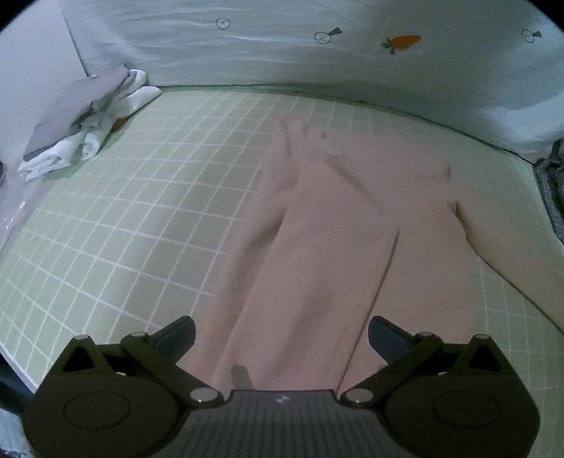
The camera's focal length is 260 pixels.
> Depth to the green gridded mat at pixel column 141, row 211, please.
Around 11.7 in.
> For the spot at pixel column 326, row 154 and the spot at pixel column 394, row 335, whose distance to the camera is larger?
My answer is the spot at pixel column 326, row 154.
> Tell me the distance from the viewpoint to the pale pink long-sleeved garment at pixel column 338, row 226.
The depth is 10.9 in.
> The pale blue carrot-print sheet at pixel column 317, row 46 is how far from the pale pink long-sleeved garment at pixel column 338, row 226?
~14.0 in
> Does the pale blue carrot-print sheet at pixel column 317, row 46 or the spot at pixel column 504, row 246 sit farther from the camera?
The pale blue carrot-print sheet at pixel column 317, row 46 is further away.
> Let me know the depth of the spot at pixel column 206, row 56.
Maybe 16.5 in.
